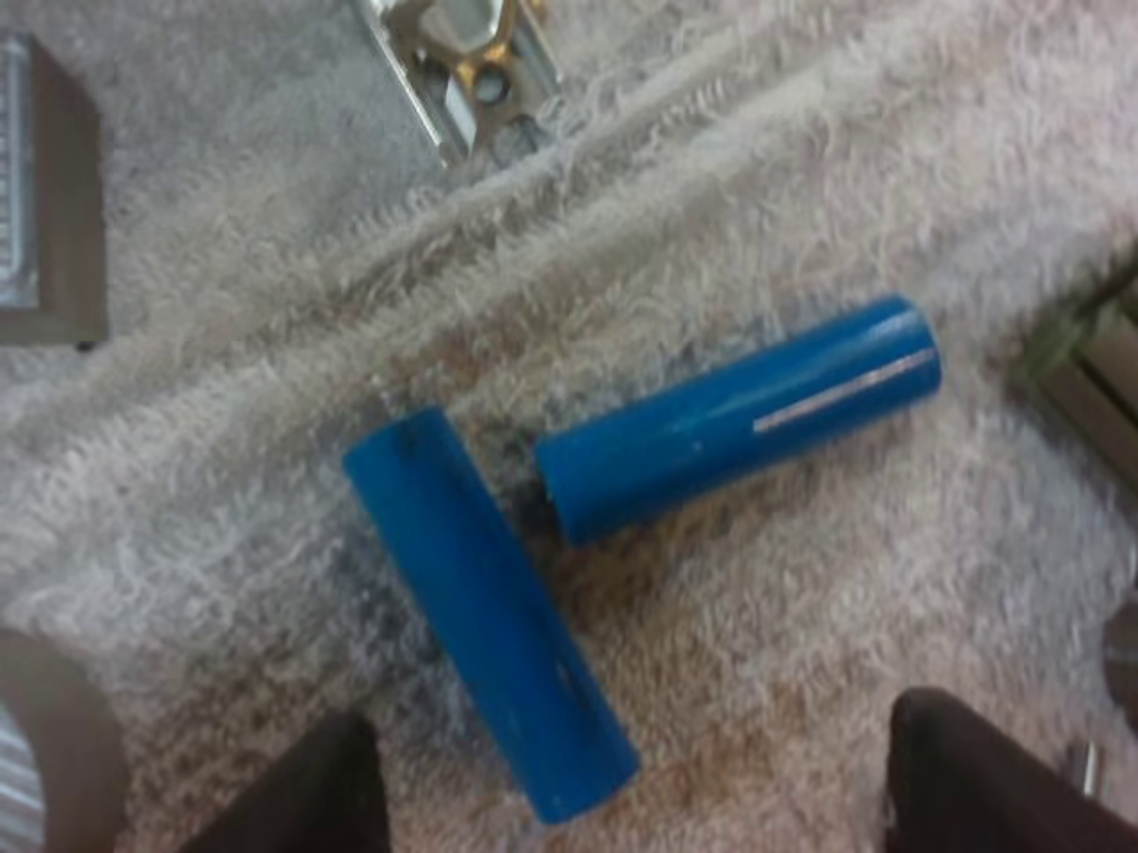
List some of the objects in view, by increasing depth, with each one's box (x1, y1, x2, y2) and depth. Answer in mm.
gray round object: [0, 631, 128, 853]; 151 mm
gray metal box: [0, 30, 108, 345]; 156 mm
blue cylinder: [345, 409, 638, 823]; 165 mm
blue cylinder: [535, 297, 942, 544]; 168 mm
silver metal bracket: [357, 0, 562, 165]; 171 mm
small metal rod: [1065, 739, 1102, 800]; 181 mm

